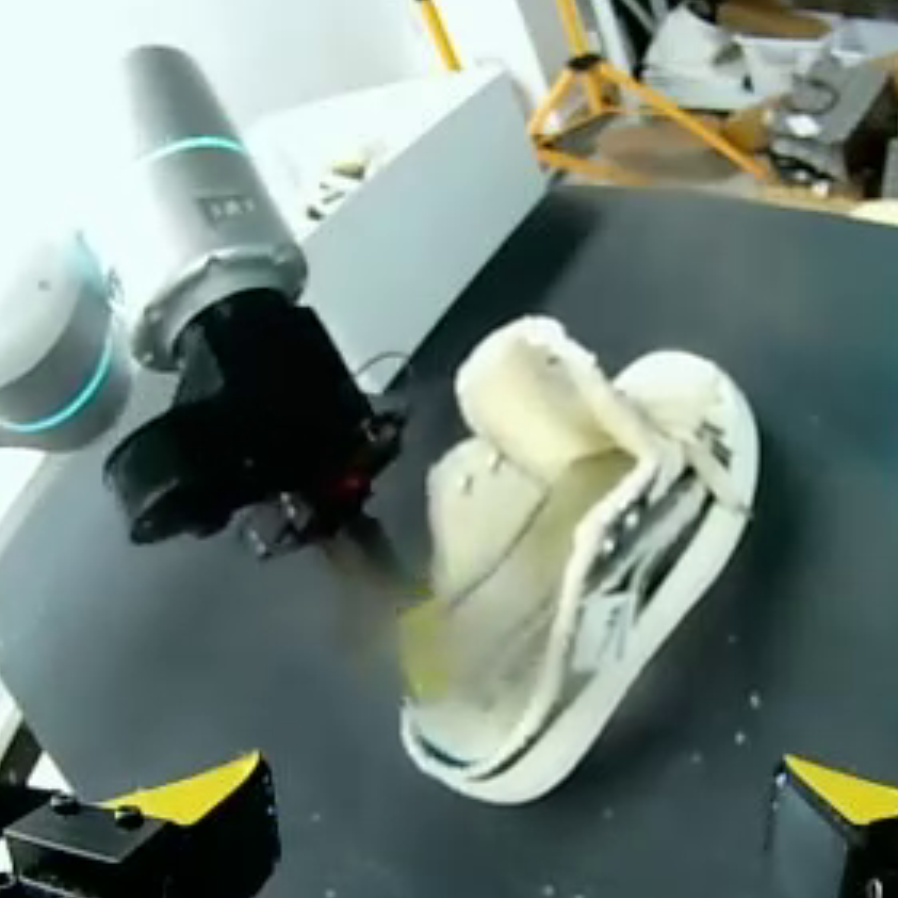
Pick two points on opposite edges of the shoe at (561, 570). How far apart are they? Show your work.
True size ≈ 12.9 cm
Opposite edges: (433, 539), (694, 603)
Size in the image = sqrt((694 - 433)^2 + (603 - 539)^2) = 269 px
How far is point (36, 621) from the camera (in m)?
0.508
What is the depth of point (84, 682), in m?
0.444
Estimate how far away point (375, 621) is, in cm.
38.8
